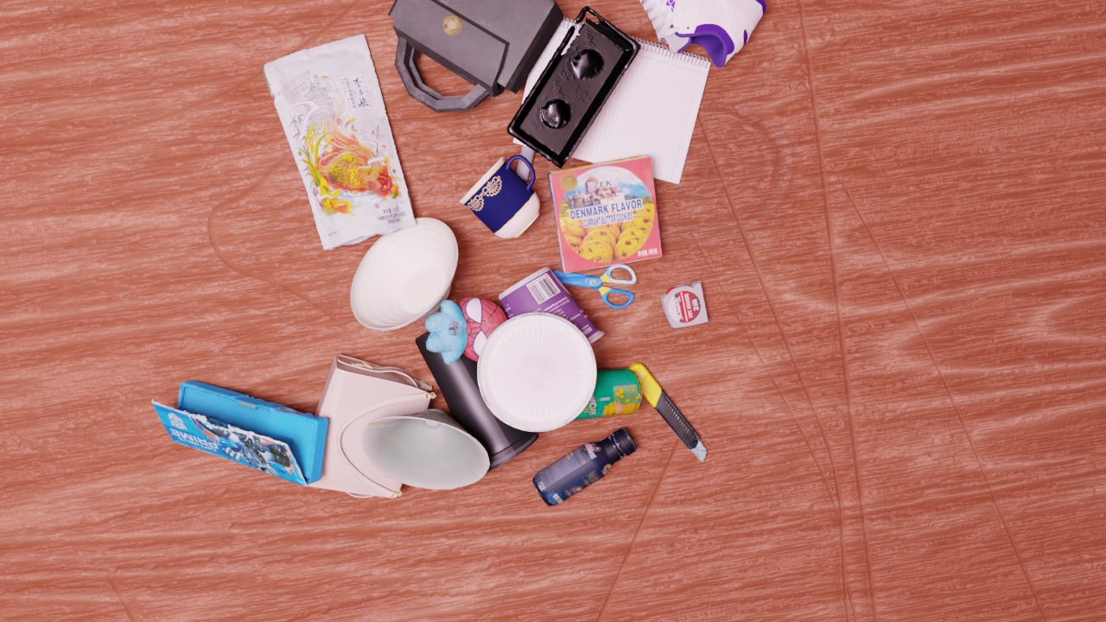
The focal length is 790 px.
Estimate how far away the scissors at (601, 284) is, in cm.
115.4
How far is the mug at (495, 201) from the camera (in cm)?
108.6
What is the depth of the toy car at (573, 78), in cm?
105.2
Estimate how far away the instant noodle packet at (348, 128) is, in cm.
108.3
